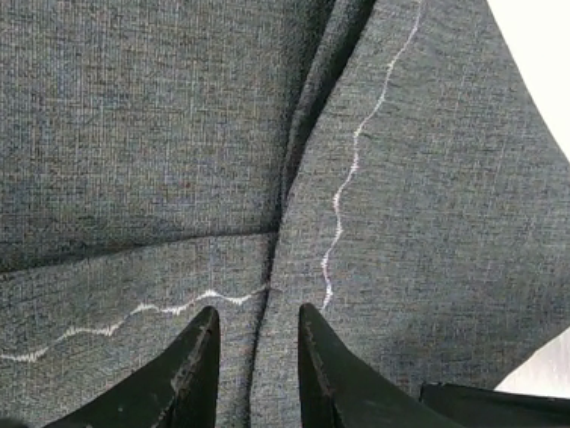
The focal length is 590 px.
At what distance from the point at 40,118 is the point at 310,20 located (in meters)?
0.086

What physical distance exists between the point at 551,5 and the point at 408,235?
106 mm

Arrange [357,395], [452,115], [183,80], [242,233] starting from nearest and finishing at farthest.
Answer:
[357,395] → [183,80] → [242,233] → [452,115]

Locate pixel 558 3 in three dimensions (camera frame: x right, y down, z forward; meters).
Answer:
(0.105, -0.080, 0.233)

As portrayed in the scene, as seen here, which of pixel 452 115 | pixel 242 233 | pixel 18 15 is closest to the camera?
pixel 18 15

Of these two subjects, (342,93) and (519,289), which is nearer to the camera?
(342,93)

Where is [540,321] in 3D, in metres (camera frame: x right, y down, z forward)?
(0.093, 0.039, 0.217)

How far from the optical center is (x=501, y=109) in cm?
21.4

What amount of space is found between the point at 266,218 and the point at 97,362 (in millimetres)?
68

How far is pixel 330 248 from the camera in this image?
0.197m

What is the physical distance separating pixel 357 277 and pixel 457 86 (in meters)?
0.074

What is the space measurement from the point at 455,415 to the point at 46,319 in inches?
5.06

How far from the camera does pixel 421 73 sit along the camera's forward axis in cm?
19.6

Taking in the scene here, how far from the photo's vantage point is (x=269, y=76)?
7.20 inches

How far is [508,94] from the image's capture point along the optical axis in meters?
0.214

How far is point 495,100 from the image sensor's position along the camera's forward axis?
0.698 ft

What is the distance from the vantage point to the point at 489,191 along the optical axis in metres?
0.216

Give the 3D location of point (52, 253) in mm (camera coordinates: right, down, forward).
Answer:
(-64, 11, 159)

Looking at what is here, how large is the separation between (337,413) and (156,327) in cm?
10.6

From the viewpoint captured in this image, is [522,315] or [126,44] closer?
[126,44]

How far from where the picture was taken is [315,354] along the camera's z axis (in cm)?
10.9

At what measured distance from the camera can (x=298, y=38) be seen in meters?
0.184
